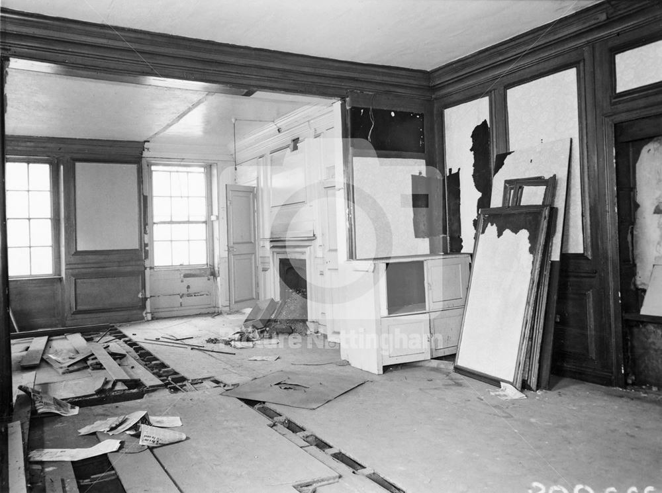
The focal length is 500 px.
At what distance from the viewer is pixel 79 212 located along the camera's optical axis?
8727mm

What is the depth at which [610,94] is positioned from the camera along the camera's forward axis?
13.7ft

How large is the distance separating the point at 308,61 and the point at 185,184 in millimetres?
5462

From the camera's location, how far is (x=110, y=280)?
8.94m

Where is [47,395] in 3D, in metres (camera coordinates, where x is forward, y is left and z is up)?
(4.25, 2.40, -1.26)

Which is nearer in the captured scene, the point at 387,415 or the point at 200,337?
the point at 387,415

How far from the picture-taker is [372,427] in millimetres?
3525

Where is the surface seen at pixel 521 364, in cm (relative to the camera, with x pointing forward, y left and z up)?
(411, -156, -97)

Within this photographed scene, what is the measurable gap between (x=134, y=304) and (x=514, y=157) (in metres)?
7.06

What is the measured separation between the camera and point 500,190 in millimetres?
4977

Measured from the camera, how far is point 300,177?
742 cm

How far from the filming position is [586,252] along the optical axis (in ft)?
14.4

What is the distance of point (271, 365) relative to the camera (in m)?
5.45

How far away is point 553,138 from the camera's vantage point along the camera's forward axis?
463 centimetres

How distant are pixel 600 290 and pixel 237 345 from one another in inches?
169

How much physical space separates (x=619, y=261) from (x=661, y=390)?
106 centimetres

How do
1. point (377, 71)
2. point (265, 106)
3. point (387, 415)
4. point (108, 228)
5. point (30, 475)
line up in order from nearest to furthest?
point (30, 475)
point (387, 415)
point (377, 71)
point (265, 106)
point (108, 228)

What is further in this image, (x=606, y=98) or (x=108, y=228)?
(x=108, y=228)

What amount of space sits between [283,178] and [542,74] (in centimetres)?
433

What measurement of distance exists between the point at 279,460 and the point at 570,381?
2.81 m

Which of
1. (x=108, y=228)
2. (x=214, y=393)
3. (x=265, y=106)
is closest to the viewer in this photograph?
(x=214, y=393)

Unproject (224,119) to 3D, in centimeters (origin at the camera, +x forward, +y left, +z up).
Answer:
(779, 166, 197)

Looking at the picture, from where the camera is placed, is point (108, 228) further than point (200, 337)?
Yes
